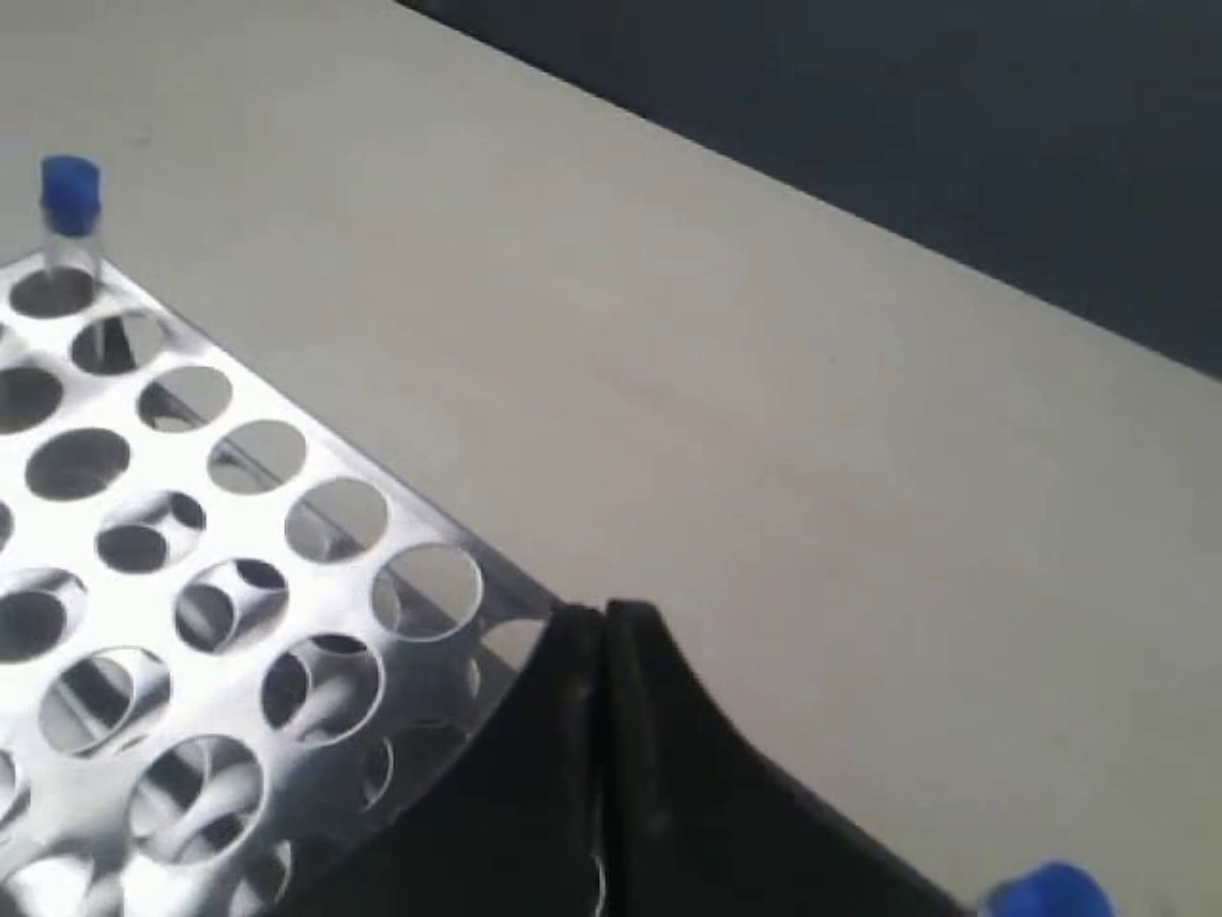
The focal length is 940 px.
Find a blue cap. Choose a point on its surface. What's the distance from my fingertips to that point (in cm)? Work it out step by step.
Where the fingertips would meet: at (604, 668), depth ≈ 12.0 cm
Blue cap: at (69, 176), depth ≈ 21.6 cm
Ahead = object depth - fingertip depth = 21.6 - 12.0 = 9.6 cm
Right of the fingertips ≈ -12.2 cm
Down from the fingertips ≈ -8.7 cm
Total distance = sqrt(ahead^2 + right^2 + down^2) = sqrt(9.6^2 + (-12.2)^2 + (-8.7)^2) = 17.8 cm
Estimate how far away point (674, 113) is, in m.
0.570
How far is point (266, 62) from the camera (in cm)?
51.5
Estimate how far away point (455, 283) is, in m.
0.394
